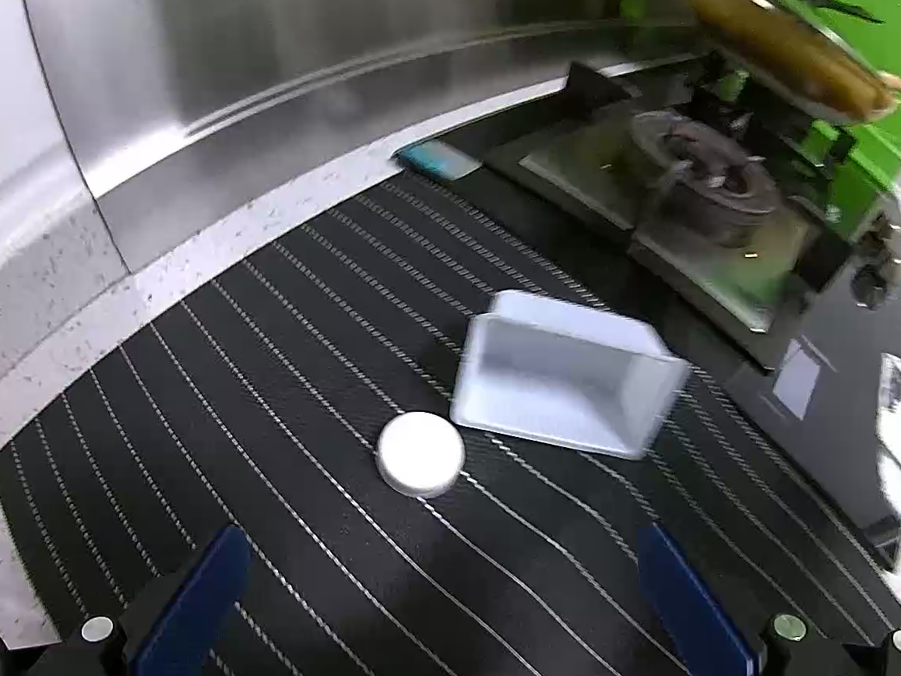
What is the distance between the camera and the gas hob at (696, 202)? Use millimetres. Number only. 253
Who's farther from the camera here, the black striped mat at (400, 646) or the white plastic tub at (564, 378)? white plastic tub
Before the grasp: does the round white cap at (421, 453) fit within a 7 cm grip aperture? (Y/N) Y
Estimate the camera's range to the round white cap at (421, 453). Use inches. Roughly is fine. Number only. 7
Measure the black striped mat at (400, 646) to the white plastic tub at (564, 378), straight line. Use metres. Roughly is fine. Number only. 0.12
